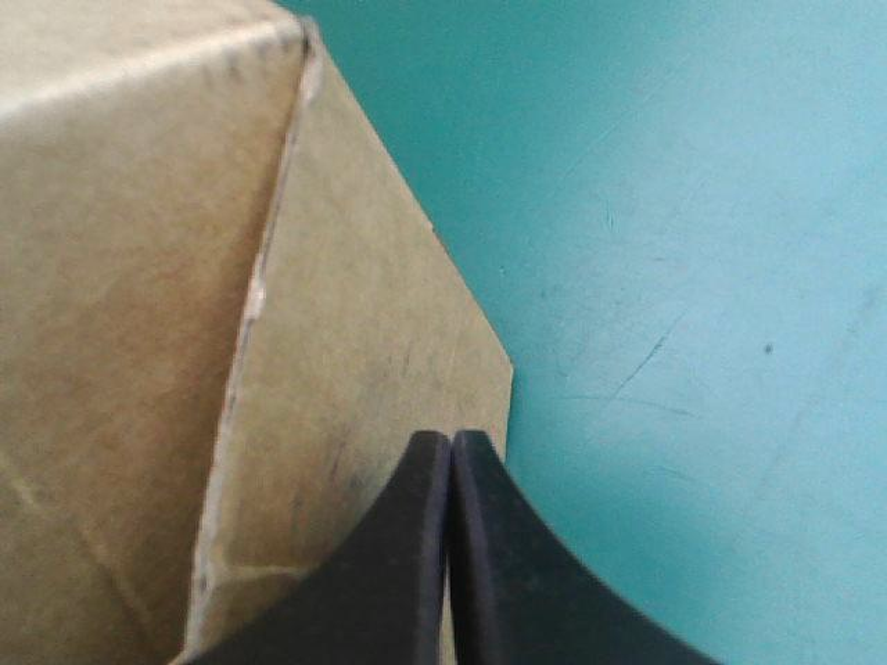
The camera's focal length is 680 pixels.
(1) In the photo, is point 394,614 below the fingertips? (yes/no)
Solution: yes
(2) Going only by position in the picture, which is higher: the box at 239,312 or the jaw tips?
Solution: the box at 239,312
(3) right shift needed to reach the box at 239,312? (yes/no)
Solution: no
